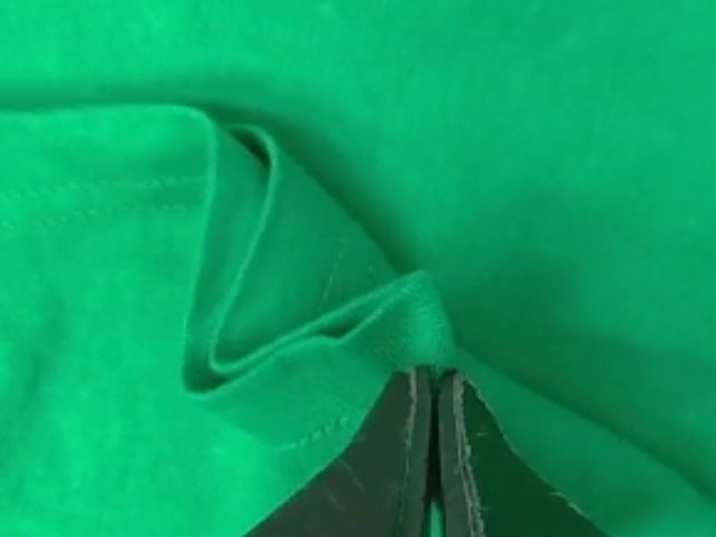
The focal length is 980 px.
Give me the range from the camera to the spot at pixel (204, 124). [cm] -> 16.8 cm
How much distance separates the camera from the spot at pixel (442, 90)? [cm] -> 16.3 cm
How far do you reckon the spot at pixel (660, 520) is from the spot at pixel (491, 58)? [cm] -> 8.7 cm
Give me the range from the camera to the spot at pixel (491, 58). [cm] -> 15.9 cm
Work out how far the spot at pixel (714, 491) is from the camera's viewpoint. [cm] -> 17.1 cm
Is the spot at pixel (660, 520) nearer than 9 cm to the camera or not? (yes/no) -> no
